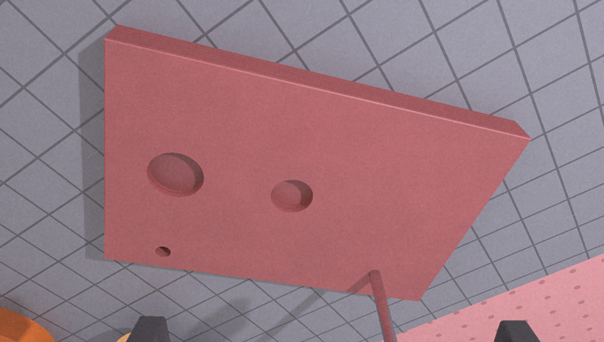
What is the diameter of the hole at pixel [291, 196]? 2 centimeters.
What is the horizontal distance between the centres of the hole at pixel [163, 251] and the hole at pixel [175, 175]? 5 centimeters.
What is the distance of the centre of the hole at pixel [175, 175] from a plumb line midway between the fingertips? 7 centimeters.
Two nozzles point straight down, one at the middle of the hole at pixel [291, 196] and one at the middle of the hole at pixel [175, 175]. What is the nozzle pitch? 6 centimeters.
